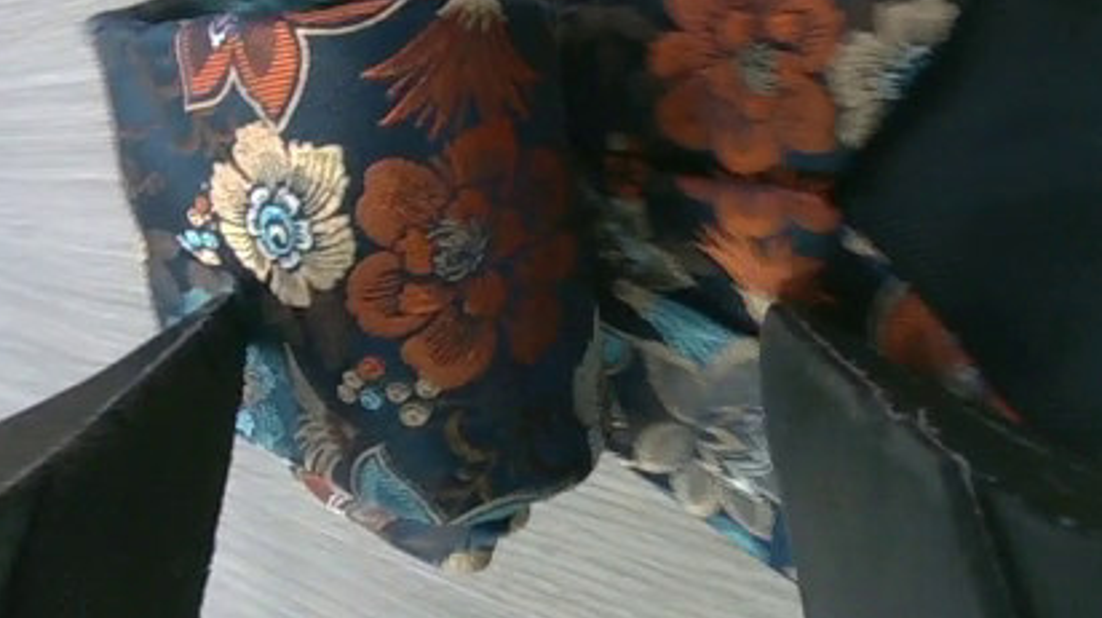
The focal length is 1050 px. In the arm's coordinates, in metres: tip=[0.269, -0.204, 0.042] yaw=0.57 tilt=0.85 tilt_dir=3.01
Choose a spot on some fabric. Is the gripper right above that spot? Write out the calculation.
Fabric: pixel (734, 44)
Going straight down, the gripper lands at: (514, 327)
Error right in the image ≈ 0.021 m
Error up in the image ≈ 0.040 m
Image right, in the arm's axes = (cos(yaw), sin(yaw)) = (cos(0.57), sin(0.57)) = (0.842, 0.540)
Image up, in the arm's axes = (-sin(yaw), cos(yaw)) = (-0.540, 0.842)
Move = error right * image right + error up * image up = 0.021 * (0.842, 0.540) + 0.040 * (-0.540, 0.842) = (-0.004, 0.045) m
Goal = tip + move = (0.269, -0.204) + (-0.004, 0.045) = (0.265, -0.159) m
Distance to move = sqrt((-0.004)^2 + 0.045^2) = 0.045 m
Lined up (within 0.02 m)? 0.045 >= 0.02, so no
